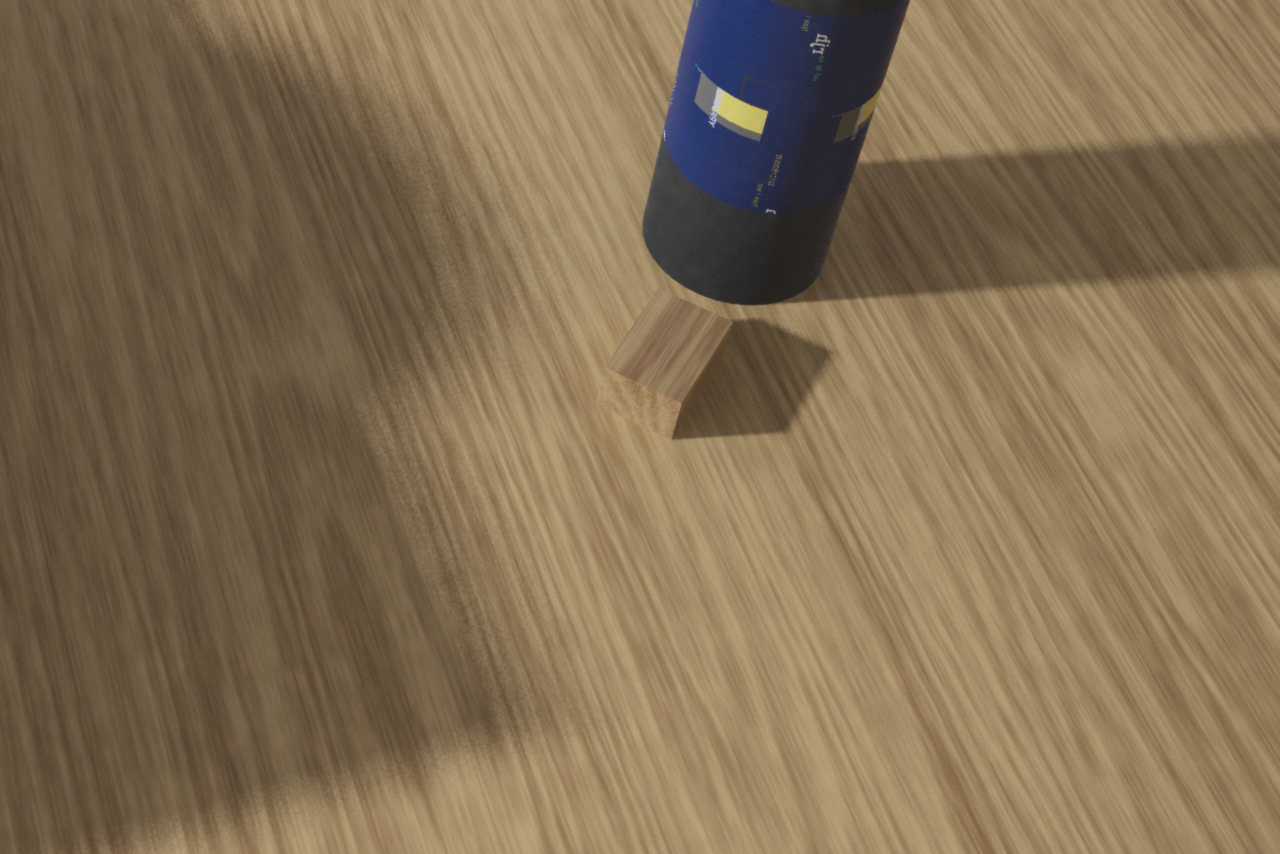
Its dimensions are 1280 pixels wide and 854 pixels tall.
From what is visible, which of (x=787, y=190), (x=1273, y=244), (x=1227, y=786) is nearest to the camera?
(x=1227, y=786)

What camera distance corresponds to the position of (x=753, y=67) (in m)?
0.617

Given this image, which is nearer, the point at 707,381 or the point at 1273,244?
the point at 707,381

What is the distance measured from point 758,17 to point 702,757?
202 mm

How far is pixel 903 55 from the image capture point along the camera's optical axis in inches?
30.72

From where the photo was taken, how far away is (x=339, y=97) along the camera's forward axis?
716mm

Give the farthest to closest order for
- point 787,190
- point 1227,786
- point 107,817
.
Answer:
1. point 787,190
2. point 1227,786
3. point 107,817

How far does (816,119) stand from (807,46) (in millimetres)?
28

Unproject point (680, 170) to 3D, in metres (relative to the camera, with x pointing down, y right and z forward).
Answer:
(-0.077, 0.012, 0.660)

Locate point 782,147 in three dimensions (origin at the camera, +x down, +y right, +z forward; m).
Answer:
(-0.081, 0.041, 0.635)

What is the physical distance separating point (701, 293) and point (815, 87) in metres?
0.090

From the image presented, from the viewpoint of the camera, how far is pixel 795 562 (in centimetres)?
62.2

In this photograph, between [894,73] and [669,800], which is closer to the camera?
[669,800]

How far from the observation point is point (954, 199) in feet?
2.410

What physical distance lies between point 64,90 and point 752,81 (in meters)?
0.228

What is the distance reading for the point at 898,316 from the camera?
0.694 m

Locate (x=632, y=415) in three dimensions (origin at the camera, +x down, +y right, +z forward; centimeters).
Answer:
(-0.3, -0.2, 64.4)

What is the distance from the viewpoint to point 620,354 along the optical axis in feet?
2.100

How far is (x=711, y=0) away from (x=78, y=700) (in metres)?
0.257

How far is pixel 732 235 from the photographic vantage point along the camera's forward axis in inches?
26.12

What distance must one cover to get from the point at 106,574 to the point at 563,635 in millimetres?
122

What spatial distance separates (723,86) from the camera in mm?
628

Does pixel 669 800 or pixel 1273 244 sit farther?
pixel 1273 244
